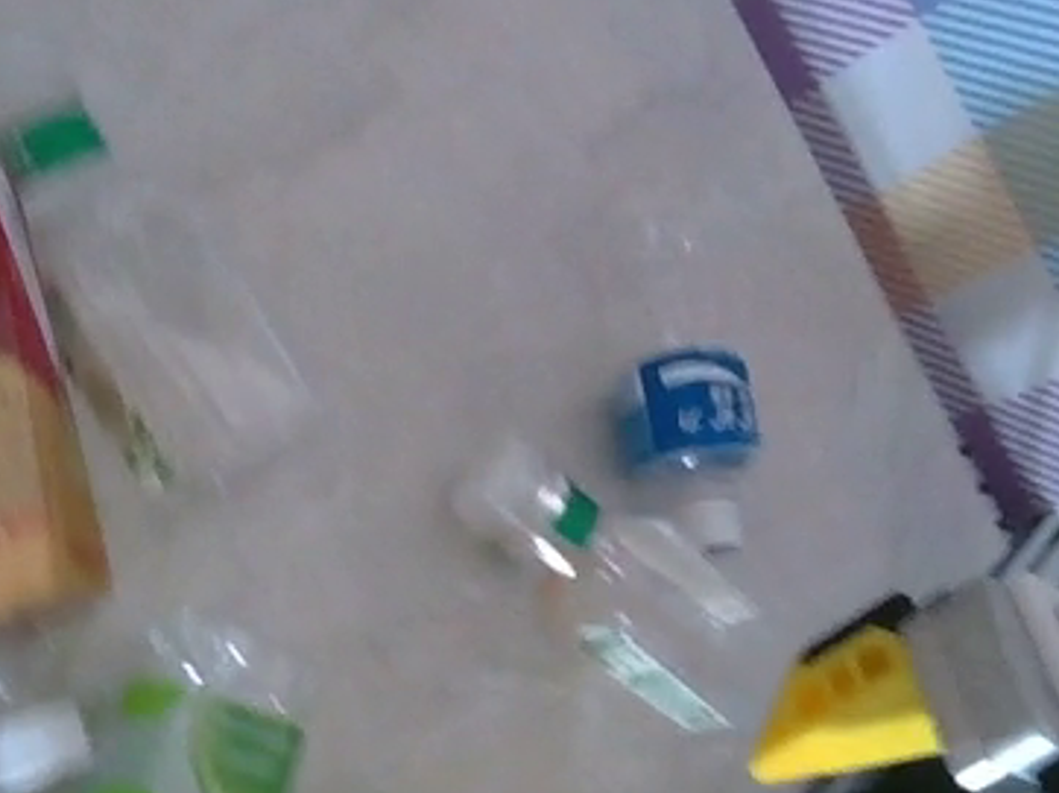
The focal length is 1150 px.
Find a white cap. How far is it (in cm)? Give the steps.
Pixel: (30, 747)
Edges: (12, 711), (42, 787)
Apparent span = sqrt((42 - 12)**2 + (787 - 711)**2) = 82 px
Actual span ~ 2.2 cm
Depth = focal length * actual span / apparent span = 1150 * 2.2 / 82 = 30.9 cm
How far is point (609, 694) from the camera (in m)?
0.51
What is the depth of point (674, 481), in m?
0.54
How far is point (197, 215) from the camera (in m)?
0.44
